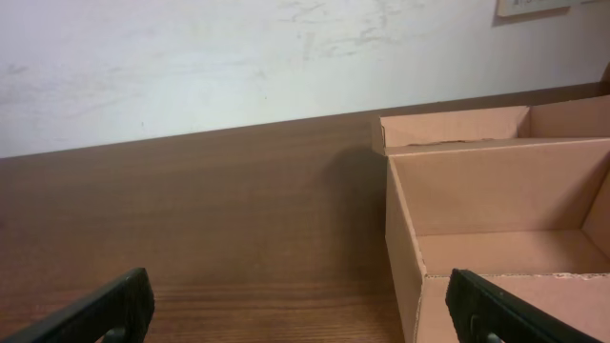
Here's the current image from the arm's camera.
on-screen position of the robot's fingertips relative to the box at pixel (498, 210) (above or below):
below
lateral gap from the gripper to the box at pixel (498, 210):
0.189 m to the right
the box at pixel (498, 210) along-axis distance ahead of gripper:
0.183 m
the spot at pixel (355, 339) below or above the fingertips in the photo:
below
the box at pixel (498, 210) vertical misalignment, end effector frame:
0.087 m down
